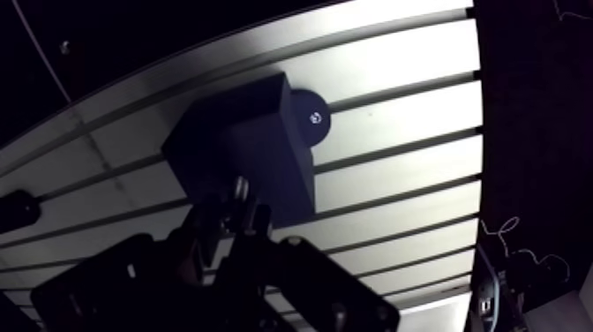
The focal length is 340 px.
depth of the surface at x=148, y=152 27.0 cm
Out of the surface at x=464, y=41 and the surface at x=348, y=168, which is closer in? the surface at x=464, y=41
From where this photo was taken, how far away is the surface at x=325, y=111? 23.9 cm
